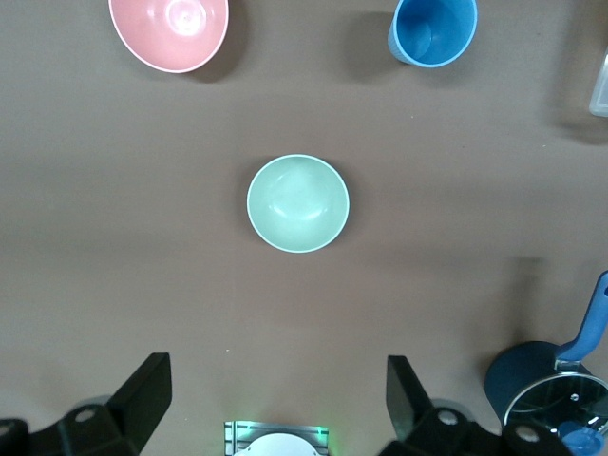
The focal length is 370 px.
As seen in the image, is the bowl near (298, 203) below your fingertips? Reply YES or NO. NO.
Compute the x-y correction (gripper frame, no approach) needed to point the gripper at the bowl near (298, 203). Aligning the claw with the bowl near (298, 203) in the gripper's frame takes 0.3 centimetres right and 5.4 centimetres up.
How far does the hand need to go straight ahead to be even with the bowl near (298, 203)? Only counting the approach direction, the bowl near (298, 203) is forward of the fingertip plane by 37.8 centimetres.
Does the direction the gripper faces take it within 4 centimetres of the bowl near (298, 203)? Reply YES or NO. NO.
